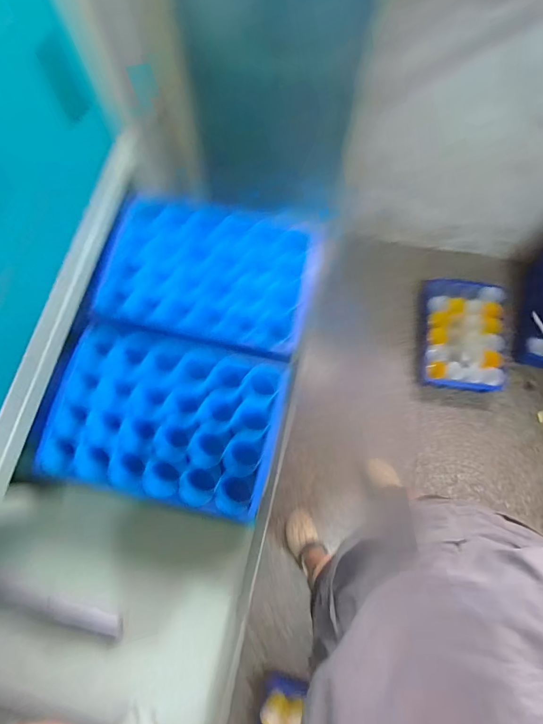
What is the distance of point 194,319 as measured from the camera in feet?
2.364

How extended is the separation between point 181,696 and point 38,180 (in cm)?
89.6

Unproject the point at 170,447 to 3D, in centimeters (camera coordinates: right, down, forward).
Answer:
(-17.7, 15.3, 64.7)

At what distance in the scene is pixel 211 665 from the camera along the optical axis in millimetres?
655

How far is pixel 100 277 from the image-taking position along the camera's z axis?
719 mm

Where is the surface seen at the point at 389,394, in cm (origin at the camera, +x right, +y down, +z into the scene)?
(44.4, 12.6, 138.8)

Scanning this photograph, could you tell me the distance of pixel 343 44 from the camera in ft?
2.943

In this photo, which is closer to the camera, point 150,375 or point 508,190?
point 150,375

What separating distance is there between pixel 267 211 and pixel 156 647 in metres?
1.170

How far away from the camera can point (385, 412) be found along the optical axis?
1.378 metres

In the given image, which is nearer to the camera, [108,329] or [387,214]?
[108,329]

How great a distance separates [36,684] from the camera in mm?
704

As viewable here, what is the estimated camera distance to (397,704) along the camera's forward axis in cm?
20.7

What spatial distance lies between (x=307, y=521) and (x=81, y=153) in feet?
3.746

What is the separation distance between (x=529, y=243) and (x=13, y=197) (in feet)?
5.002

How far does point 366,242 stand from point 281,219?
1.465 ft

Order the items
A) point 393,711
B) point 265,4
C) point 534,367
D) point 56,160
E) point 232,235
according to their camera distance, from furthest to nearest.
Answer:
point 534,367 > point 265,4 > point 232,235 > point 56,160 > point 393,711

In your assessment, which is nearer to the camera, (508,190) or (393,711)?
(393,711)

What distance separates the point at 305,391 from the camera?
4.386ft

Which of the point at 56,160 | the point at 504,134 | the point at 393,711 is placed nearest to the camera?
the point at 393,711

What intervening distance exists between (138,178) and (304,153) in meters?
0.533

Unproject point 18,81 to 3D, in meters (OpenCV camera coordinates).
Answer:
(-0.338, -0.374, 0.526)

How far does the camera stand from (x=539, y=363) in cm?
136.1
